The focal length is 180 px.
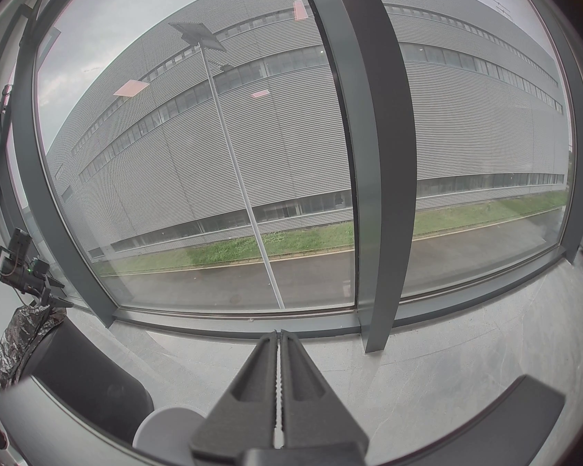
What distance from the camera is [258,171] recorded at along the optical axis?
0.428 meters

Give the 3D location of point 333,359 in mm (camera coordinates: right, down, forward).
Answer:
(138, 387, 476)

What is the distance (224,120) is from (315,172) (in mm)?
257

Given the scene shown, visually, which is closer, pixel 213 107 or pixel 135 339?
pixel 213 107

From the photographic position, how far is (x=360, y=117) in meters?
0.270

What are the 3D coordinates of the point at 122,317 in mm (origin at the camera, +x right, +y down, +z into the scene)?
(-993, 498, 713)

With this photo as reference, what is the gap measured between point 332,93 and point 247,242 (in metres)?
0.447

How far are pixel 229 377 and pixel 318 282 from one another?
0.444 metres

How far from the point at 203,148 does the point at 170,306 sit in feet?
2.459

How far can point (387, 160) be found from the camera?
0.244 metres

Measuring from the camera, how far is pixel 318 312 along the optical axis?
60.0 centimetres

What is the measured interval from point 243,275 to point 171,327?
47.3 cm

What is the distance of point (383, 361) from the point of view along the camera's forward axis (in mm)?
427

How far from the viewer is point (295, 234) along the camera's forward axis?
50.0cm

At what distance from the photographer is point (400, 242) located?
0.298 metres

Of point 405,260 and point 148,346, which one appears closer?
point 405,260

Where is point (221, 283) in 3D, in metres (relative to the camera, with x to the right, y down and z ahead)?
(-0.257, 0.187, 0.610)

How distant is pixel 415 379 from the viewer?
1.153 ft

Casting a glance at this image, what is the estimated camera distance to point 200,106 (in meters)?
0.354

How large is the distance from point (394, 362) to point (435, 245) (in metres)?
0.379
